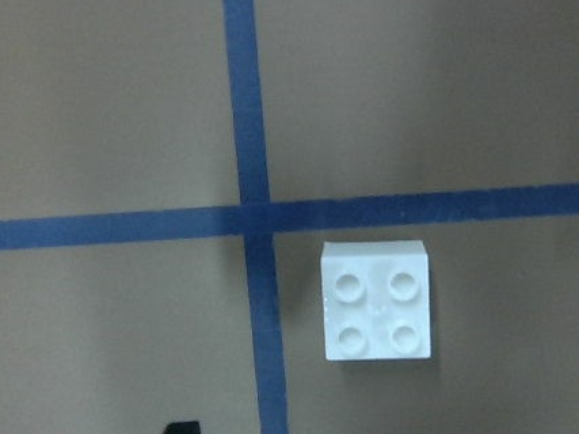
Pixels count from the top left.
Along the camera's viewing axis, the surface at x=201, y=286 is 21.5 cm out.
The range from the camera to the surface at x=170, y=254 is 21.5 cm.
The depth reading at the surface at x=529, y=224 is 19.7 cm.
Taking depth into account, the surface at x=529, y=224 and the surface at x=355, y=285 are 6.1 cm apart.
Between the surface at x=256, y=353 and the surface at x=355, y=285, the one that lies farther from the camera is the surface at x=256, y=353.
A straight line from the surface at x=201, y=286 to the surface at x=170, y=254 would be 1.5 cm long.
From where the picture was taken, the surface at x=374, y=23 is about 19.5 cm away.
